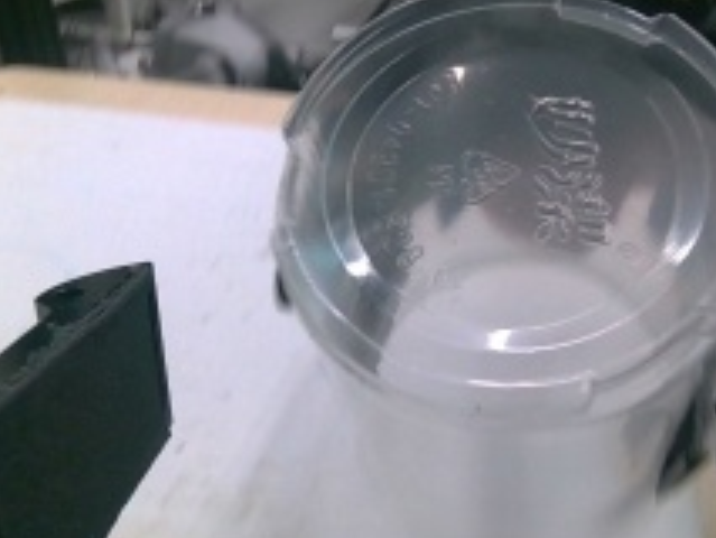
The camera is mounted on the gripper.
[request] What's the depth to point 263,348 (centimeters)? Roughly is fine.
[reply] Roughly 34 centimeters.
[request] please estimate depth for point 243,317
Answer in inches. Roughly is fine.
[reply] Roughly 14 inches.
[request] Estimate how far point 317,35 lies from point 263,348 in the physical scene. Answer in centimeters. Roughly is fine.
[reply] Roughly 272 centimeters.
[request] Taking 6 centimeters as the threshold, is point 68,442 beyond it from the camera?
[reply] Yes.
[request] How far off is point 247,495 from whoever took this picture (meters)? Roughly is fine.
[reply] Roughly 0.27 meters.
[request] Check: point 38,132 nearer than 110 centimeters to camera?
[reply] Yes.
